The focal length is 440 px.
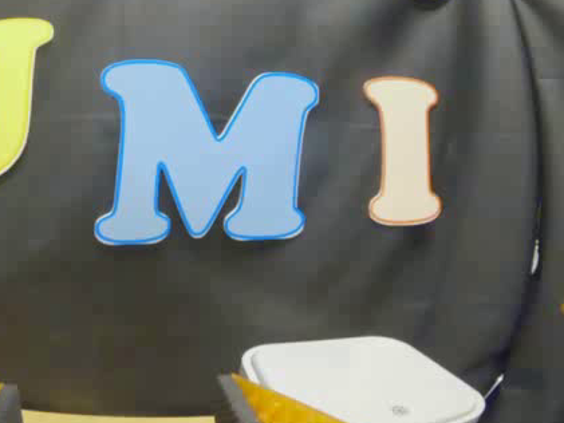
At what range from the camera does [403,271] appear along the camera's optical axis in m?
0.84

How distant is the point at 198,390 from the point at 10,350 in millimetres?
341

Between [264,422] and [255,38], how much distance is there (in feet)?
2.38

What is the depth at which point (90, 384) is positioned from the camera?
0.62 metres

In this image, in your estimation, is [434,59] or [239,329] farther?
[434,59]

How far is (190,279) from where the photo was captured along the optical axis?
0.68 metres

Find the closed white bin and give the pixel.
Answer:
[362,390]

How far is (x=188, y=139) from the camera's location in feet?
2.17

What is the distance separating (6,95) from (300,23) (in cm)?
55.4

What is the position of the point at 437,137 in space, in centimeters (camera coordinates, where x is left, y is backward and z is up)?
(-34.3, -86.2, 16.6)

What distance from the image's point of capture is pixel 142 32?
63.3cm

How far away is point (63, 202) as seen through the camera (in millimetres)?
592

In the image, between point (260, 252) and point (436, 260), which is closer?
point (260, 252)

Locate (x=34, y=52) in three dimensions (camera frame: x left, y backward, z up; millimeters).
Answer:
(381, -563, 302)

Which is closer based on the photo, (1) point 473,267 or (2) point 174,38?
(2) point 174,38

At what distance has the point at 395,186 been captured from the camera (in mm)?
813

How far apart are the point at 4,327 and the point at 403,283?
74.9 cm

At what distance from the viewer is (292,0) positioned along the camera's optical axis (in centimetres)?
74.2
